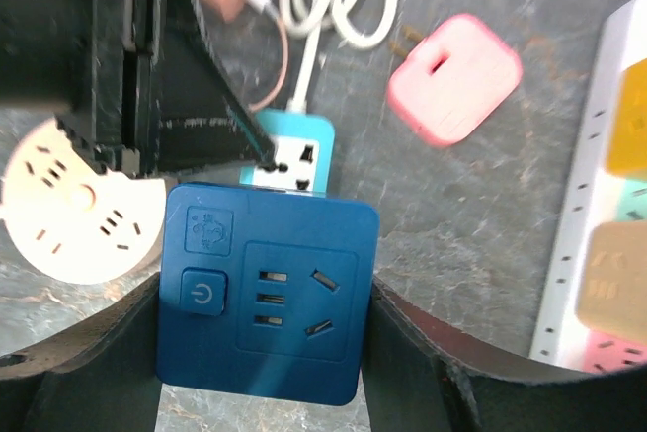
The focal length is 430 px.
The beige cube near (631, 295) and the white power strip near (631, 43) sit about 13.9 centimetres from each other.
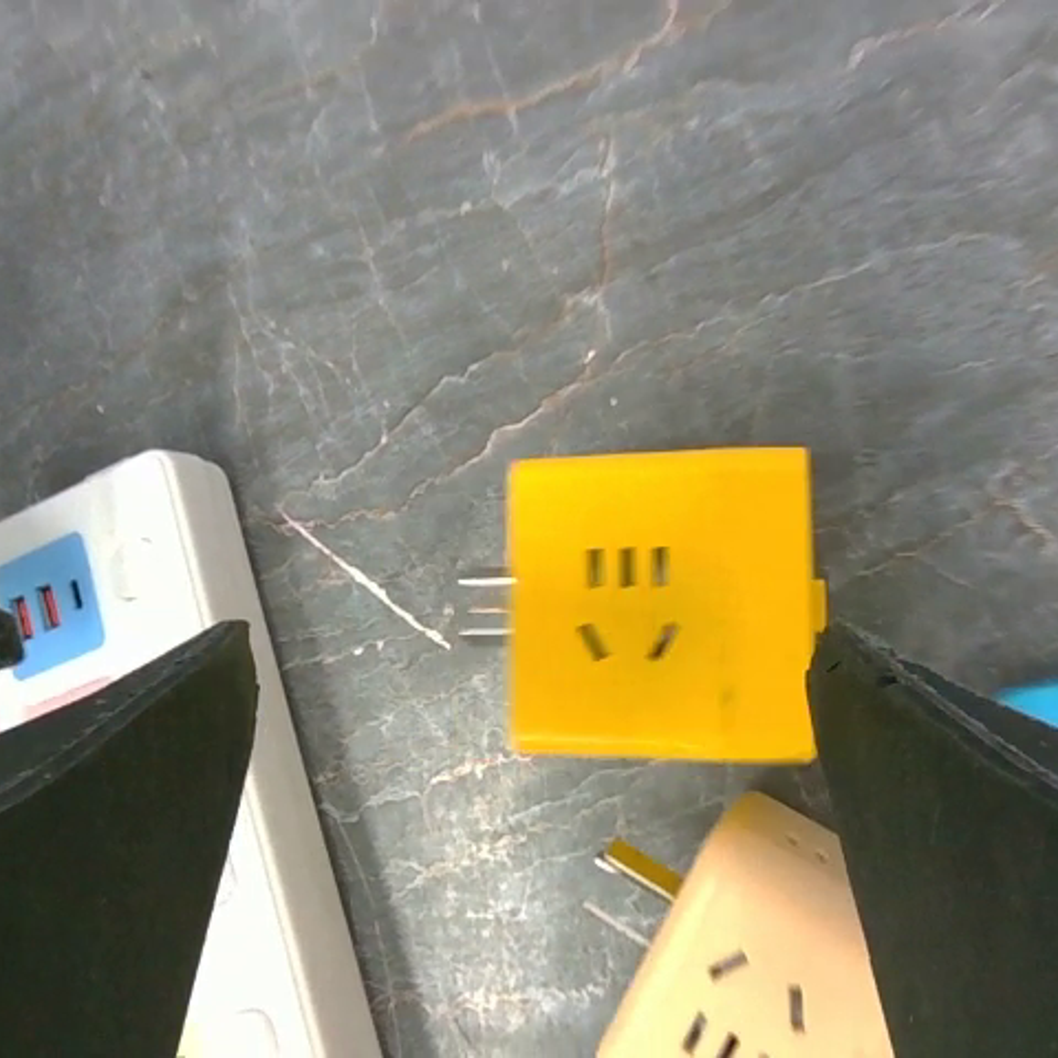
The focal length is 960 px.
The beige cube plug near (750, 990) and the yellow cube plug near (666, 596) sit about 7.3 centimetres from each other.
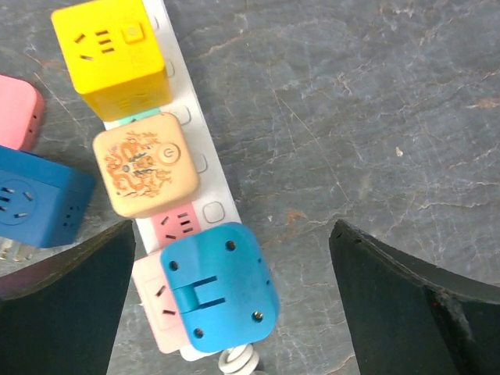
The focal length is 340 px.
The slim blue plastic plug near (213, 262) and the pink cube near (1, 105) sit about 22.8 centimetres from each other.
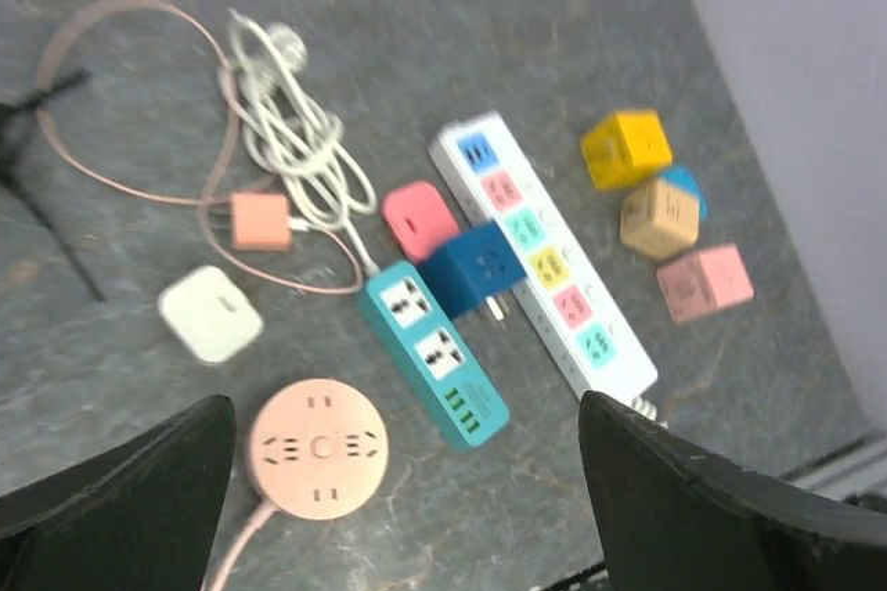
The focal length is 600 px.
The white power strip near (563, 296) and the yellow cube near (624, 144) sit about 17.9 centimetres from each other.
